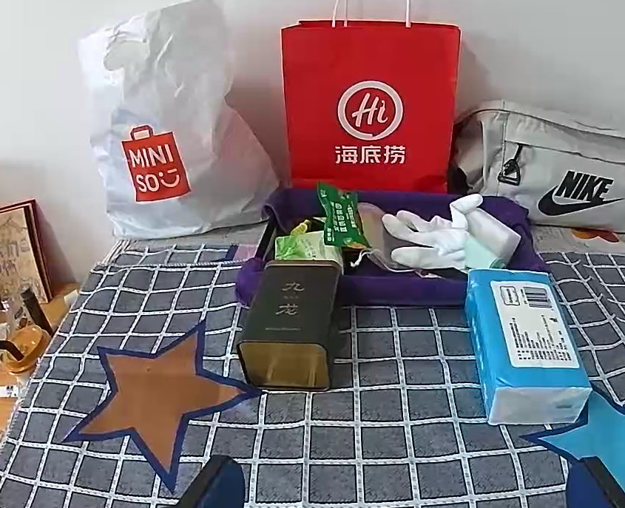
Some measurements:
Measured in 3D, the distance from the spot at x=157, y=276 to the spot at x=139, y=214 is 10.8 cm.
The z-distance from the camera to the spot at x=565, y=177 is 57.9 cm.
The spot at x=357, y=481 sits 31.9 cm from the camera.
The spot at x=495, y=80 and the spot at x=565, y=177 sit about 20.1 cm from each other.
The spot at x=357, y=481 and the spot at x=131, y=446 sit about 20.6 cm from each other.
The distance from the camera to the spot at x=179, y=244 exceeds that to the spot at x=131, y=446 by 26.1 cm.
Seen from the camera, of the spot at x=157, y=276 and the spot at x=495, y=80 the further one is the spot at x=495, y=80.
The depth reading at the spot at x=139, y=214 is 61.6 cm.
